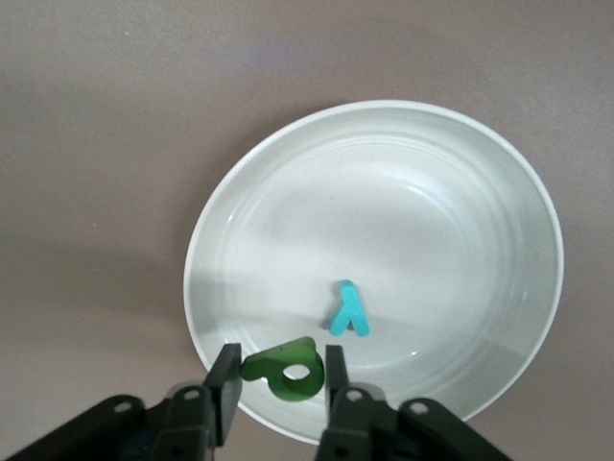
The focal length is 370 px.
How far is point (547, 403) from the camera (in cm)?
25.0
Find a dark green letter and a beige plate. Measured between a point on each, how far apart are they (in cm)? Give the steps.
Dark green letter: at (288, 376), depth ≈ 15.9 cm
Beige plate: at (413, 192), depth ≈ 19.8 cm
Gap across the image ≈ 10.5 cm
Depth gap = 19.8 - 15.9 = 3.9 cm
Distance = sqrt(gap across the image^2 + depth gap^2) = sqrt(10.5^2 + 3.9^2) = 11.2 cm
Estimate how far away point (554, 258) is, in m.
0.19
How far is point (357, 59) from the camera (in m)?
0.18
